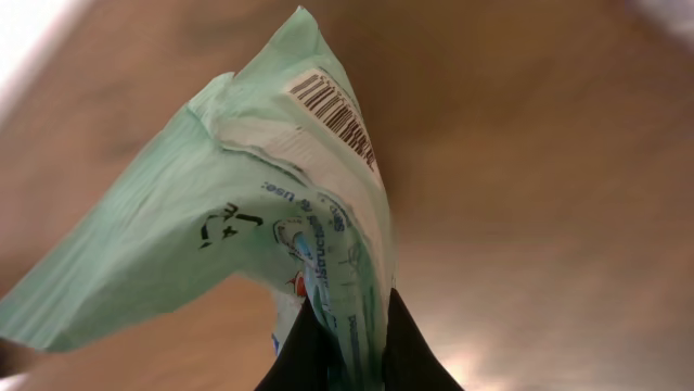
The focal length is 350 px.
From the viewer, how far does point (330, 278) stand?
2.83 inches

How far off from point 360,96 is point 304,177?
12.4 centimetres

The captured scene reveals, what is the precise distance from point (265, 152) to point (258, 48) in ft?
0.482

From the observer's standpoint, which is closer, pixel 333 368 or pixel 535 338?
pixel 333 368

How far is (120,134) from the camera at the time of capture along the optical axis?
23.4 centimetres

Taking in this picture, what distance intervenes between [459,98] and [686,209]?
0.110 m

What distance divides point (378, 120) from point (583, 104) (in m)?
0.095

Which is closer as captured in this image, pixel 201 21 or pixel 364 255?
pixel 364 255

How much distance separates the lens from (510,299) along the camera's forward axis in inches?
6.88

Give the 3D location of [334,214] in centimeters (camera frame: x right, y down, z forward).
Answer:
(-0.2, 0.4, 7.1)

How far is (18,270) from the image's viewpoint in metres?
0.269

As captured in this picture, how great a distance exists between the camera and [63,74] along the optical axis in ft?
0.801

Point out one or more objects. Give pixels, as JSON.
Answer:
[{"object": "barcode", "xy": [333, 114]}]

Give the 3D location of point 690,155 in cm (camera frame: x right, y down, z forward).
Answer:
(15.0, -1.6, 15.1)

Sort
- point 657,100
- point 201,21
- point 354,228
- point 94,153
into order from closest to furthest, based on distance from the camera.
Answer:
point 354,228 < point 657,100 < point 201,21 < point 94,153

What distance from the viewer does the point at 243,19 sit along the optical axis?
8.02 inches

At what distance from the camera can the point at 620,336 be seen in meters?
0.162

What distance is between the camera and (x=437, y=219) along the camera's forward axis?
0.596 feet
